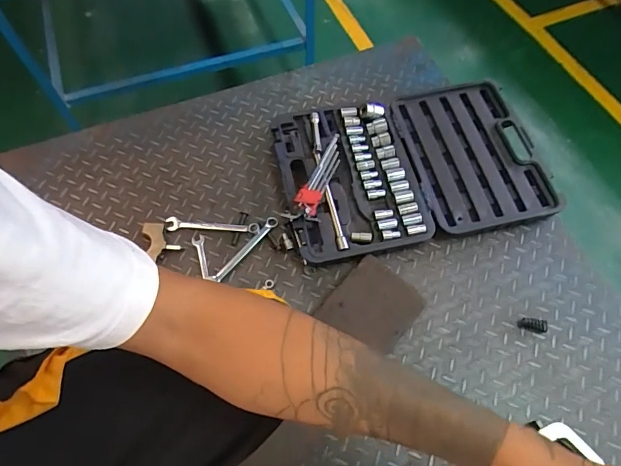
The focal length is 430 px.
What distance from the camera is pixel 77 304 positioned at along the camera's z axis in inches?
9.62

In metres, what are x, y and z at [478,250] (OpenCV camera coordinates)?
(0.340, 0.036, 0.863)

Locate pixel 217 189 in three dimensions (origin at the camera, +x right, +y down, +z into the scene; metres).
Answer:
(-0.202, -0.095, 0.923)

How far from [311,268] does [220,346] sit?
0.543 metres

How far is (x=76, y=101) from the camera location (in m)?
1.523

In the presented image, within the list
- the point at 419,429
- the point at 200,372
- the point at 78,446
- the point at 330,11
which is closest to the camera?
the point at 419,429

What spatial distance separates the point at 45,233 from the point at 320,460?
2.017ft

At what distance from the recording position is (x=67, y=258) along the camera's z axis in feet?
0.784

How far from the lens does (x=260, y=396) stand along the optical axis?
0.303 meters

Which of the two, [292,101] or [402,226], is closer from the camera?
[402,226]

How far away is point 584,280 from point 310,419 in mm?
757

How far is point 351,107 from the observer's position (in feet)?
3.168

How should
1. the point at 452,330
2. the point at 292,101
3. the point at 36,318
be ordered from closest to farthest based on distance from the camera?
the point at 36,318 → the point at 452,330 → the point at 292,101

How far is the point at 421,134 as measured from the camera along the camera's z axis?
975 millimetres

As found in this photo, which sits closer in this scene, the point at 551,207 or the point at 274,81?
the point at 551,207

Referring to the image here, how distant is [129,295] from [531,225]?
2.768 ft

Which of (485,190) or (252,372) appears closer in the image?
(252,372)

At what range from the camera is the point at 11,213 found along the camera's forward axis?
228 mm

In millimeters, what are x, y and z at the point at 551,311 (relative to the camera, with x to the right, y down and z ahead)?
(459, 149, 810)

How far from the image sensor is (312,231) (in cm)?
85.3

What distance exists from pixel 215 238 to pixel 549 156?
5.167ft

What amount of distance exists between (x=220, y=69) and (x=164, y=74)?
20.9 centimetres

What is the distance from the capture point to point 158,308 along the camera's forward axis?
0.291m
